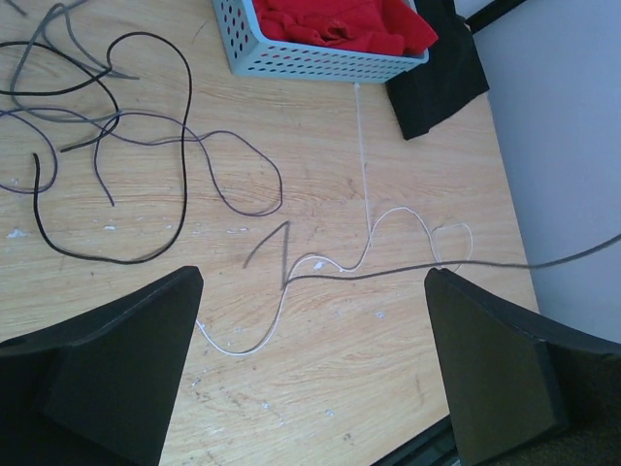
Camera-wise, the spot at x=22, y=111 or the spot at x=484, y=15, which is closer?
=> Should be the spot at x=22, y=111.
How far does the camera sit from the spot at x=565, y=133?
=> Close to 75.5cm.
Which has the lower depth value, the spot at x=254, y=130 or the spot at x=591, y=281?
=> Should be the spot at x=254, y=130.
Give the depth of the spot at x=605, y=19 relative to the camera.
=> Roughly 69.1cm from the viewpoint.
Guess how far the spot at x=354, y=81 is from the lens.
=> It's about 55.6cm away.
